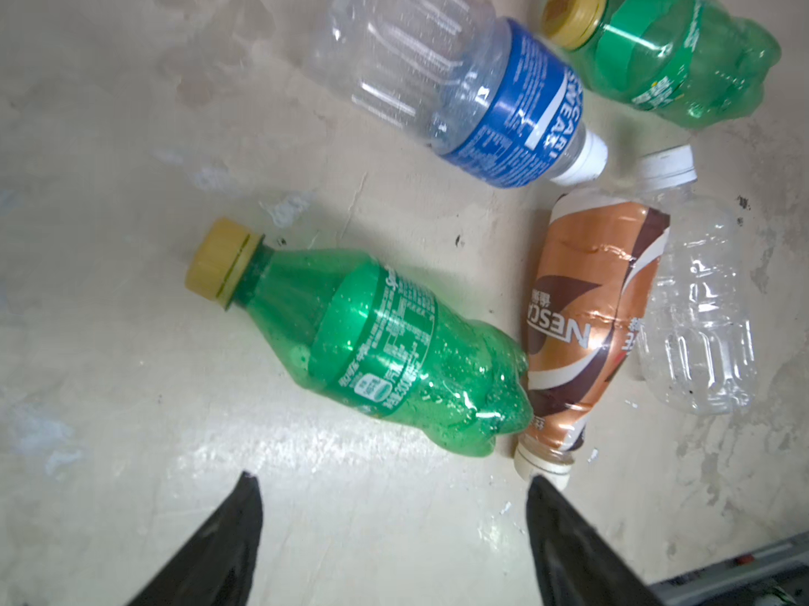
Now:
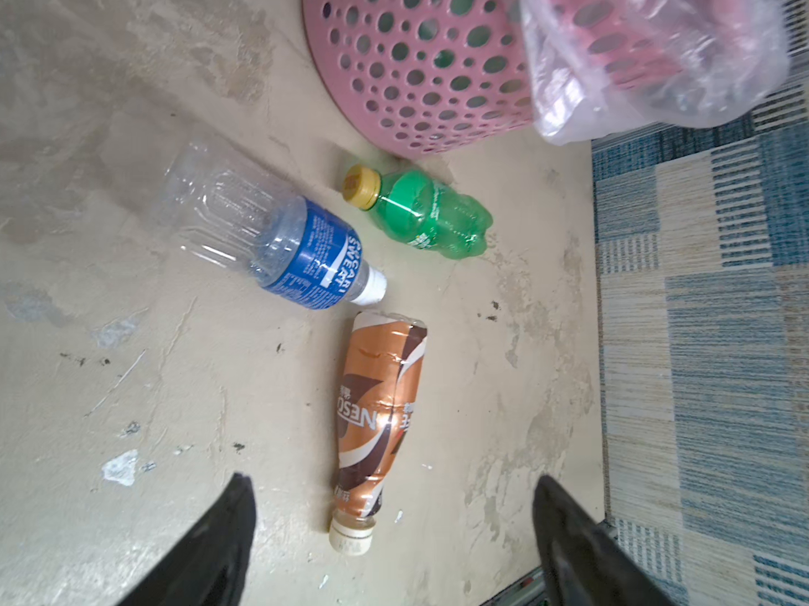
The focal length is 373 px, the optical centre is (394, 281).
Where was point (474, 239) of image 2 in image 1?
[745, 87]
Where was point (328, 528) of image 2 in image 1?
[513, 453]
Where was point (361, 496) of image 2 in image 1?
[560, 426]
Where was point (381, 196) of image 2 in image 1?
[603, 23]
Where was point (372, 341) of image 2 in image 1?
[585, 231]
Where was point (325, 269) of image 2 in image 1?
[530, 124]
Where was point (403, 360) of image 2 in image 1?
[633, 258]
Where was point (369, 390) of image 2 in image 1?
[580, 297]
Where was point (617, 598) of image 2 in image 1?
on the gripper
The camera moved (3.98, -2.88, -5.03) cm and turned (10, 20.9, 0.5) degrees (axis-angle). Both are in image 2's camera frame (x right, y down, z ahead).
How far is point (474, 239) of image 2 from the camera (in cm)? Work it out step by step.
In image 1: (745, 87)
Lens distortion: small, but non-square pixels can throw off triangulation
Depth ≈ 35.6 cm
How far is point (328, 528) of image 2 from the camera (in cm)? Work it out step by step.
In image 1: (513, 453)
Lens distortion: small, but non-square pixels can throw off triangulation
Depth ≈ 28.4 cm
